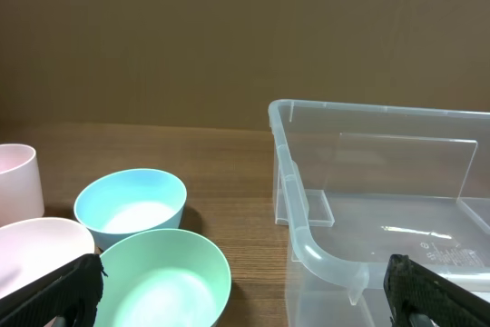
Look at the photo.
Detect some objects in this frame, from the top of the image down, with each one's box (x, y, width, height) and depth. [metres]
- light blue bowl: [74, 169, 113, 82]; 0.376 m
- green bowl: [94, 229, 137, 98]; 0.286 m

